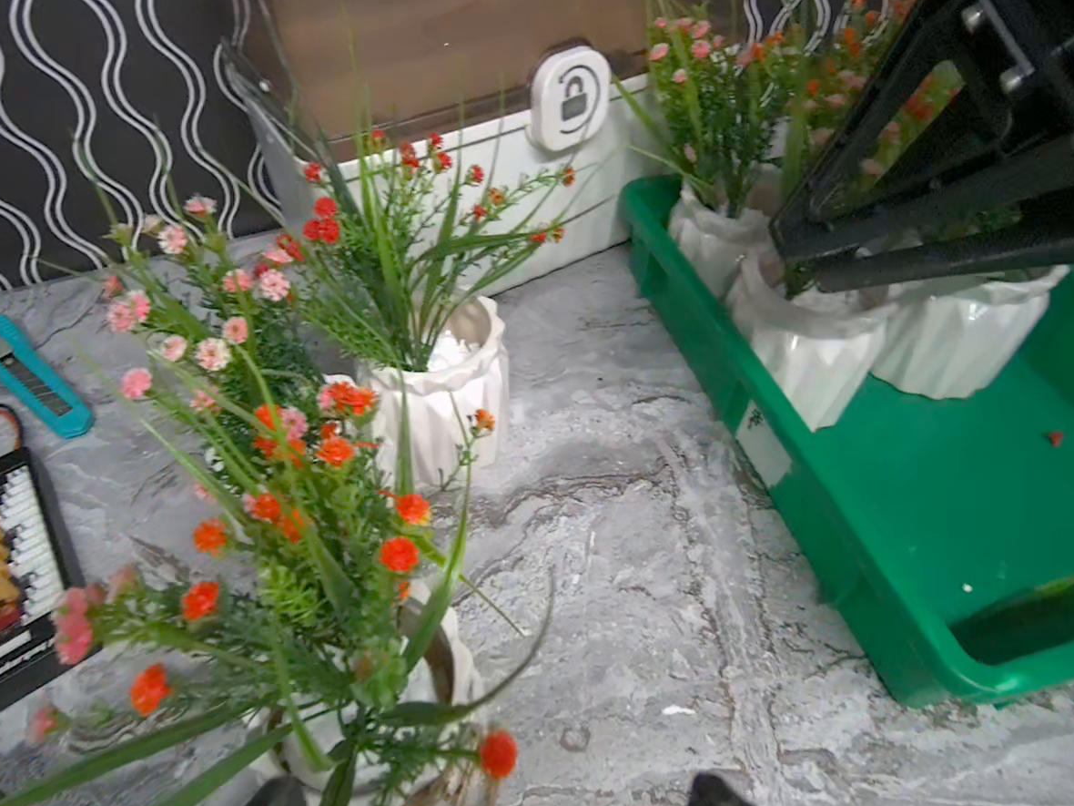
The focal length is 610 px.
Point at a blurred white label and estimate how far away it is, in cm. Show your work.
Location: (760, 429)
Edges: (742, 418), (782, 480)
Apparent span = sqrt((782 - 742)^2 + (480 - 418)^2) = 74 px
Physical span ≈ 4.3 cm
Distance from the camera = focal length * physical span / apparent span = 610 * 4.3 / 74 = 35.4 cm
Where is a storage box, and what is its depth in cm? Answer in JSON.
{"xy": [836, 542], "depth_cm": 30.0}
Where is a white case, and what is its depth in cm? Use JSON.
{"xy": [469, 41], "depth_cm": 32.1}
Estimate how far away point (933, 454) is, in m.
0.38
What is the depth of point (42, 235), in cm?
51.0
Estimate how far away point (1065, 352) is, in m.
0.39
